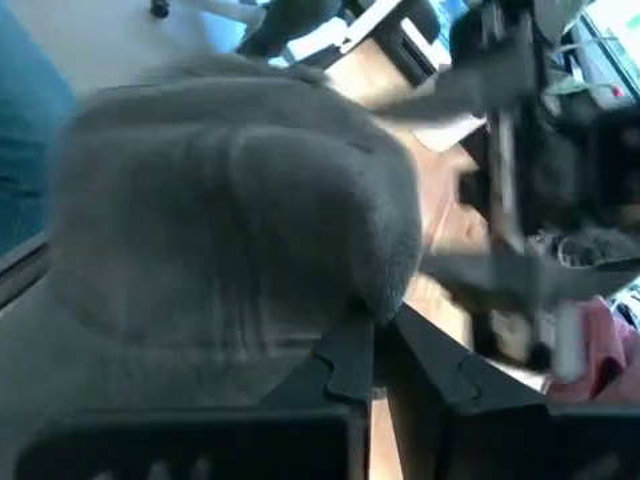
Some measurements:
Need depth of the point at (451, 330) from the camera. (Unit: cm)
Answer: 45 cm or so.
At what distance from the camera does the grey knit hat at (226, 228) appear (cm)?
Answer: The grey knit hat at (226, 228) sits about 12 cm away.
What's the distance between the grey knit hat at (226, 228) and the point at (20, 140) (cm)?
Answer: Estimated: 45 cm.
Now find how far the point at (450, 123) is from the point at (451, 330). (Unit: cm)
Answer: Around 31 cm.
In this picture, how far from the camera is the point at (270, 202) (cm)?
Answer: Approximately 11 cm.
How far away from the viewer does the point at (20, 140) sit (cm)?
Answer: It's about 45 cm away.
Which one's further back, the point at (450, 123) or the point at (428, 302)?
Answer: Probably the point at (428, 302).
